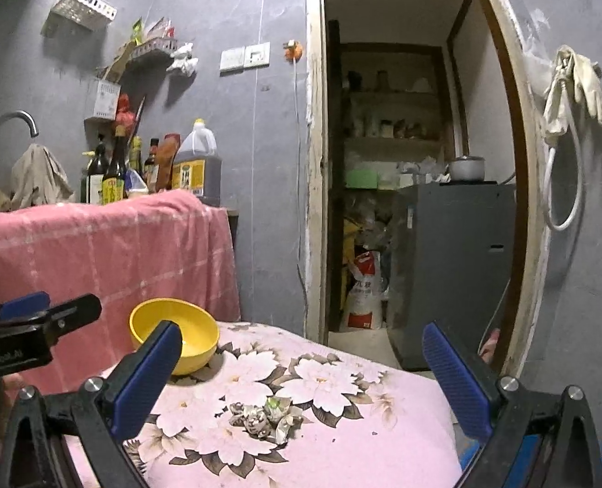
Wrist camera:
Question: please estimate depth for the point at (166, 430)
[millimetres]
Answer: 241 mm

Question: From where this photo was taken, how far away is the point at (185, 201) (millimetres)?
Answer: 561 mm

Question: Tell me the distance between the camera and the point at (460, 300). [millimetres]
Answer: 1058 mm

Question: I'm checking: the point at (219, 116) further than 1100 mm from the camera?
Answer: no

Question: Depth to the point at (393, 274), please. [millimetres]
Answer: 1481 mm

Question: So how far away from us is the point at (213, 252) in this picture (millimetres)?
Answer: 647 mm

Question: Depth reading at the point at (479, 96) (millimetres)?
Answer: 1246 mm

